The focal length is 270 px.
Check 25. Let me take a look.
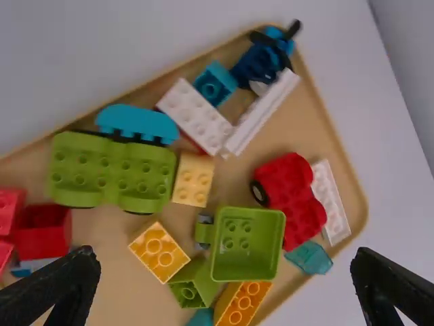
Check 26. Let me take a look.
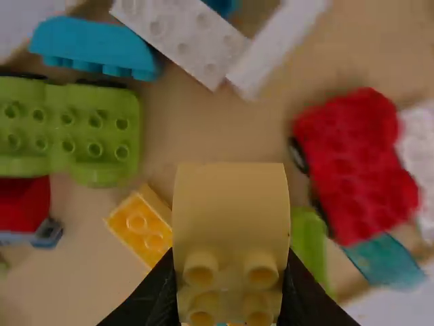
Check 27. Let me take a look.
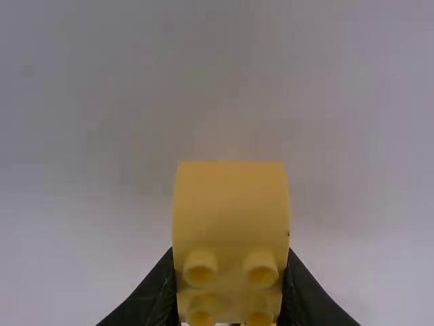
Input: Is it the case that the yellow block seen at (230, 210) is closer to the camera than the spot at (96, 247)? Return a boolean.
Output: true
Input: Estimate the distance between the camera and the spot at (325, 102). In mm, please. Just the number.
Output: 104
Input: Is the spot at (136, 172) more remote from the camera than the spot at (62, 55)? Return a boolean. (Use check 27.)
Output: true
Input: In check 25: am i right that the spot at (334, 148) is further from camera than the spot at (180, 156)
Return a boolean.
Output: true
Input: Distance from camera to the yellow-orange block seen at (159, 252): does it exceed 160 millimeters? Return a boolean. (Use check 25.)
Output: true
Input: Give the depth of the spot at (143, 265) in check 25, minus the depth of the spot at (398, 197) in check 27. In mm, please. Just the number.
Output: 126
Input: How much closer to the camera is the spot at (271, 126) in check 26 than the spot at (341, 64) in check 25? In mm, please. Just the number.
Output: 149
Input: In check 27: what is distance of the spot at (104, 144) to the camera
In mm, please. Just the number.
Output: 104
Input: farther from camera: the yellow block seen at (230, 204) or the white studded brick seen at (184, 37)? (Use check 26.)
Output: white studded brick
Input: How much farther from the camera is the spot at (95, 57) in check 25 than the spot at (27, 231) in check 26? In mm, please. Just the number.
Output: 64
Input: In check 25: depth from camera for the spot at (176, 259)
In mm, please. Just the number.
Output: 239
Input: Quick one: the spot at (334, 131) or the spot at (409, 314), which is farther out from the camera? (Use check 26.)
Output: spot at (409, 314)
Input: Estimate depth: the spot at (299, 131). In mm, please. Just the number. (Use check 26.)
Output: 158
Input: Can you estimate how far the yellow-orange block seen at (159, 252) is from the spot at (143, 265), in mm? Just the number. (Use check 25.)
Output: 32
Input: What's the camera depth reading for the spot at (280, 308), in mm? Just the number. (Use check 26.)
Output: 79
